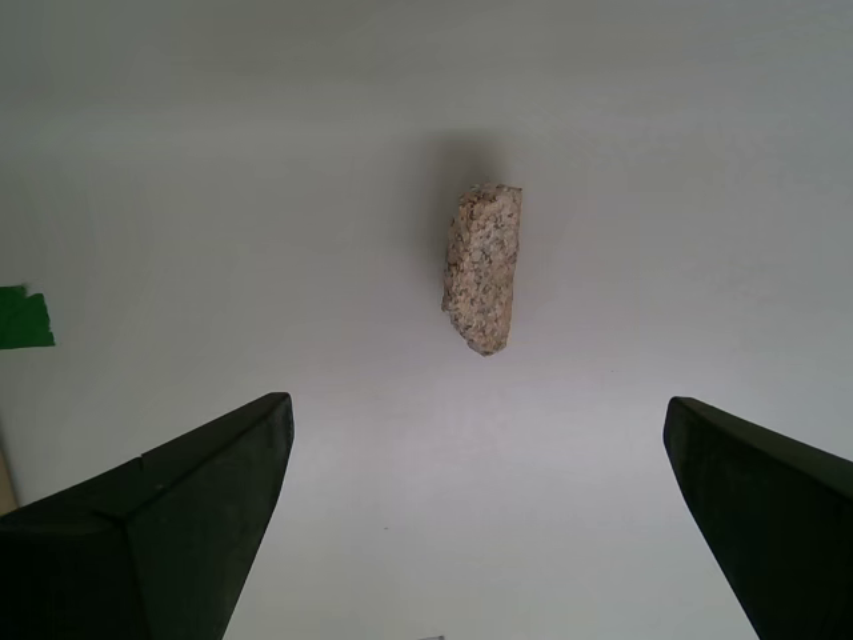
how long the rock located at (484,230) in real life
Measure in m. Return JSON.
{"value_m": 0.061}
